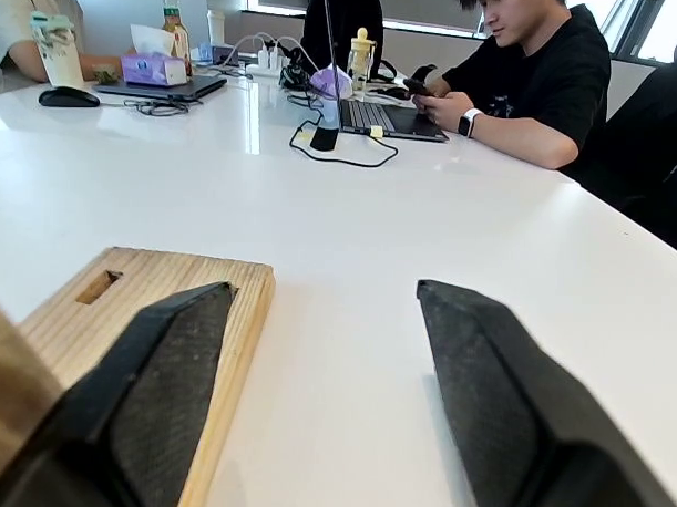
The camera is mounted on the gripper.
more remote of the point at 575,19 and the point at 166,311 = the point at 575,19
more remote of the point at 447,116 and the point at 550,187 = the point at 447,116
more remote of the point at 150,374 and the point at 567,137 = the point at 567,137
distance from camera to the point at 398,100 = 96.5 centimeters
